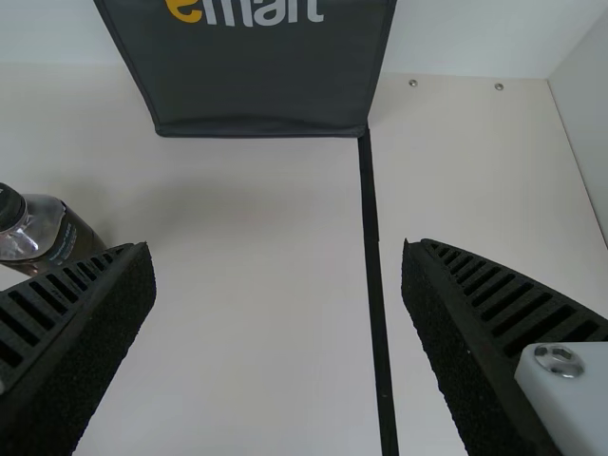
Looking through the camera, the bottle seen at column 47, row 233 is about 33.0 cm away.
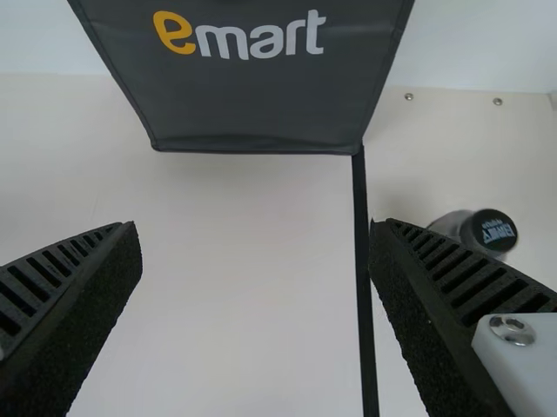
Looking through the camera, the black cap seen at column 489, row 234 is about 27.4 cm away.
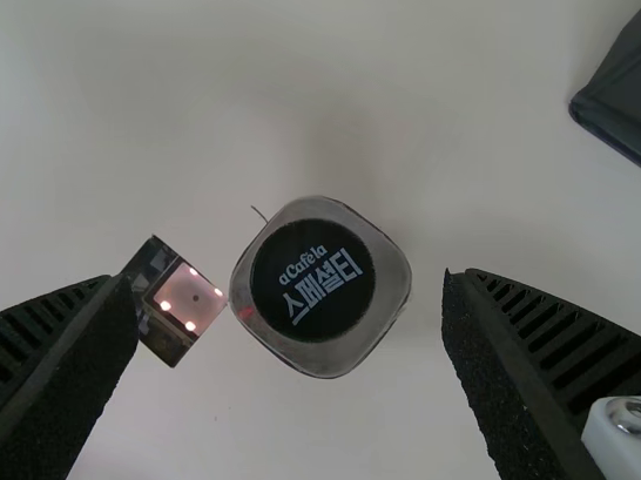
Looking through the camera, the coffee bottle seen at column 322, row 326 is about 14.4 cm away.
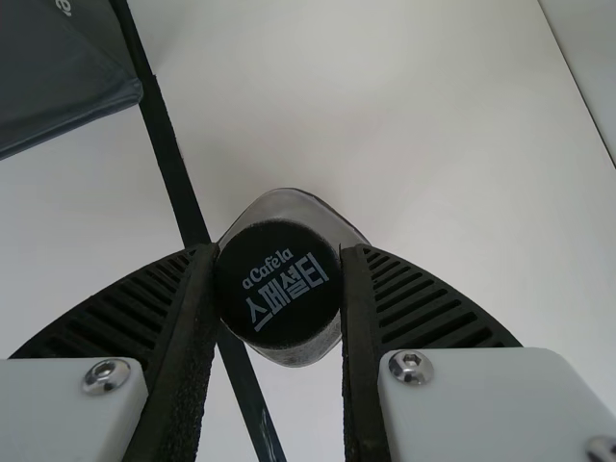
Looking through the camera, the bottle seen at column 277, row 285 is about 10.9 cm away.
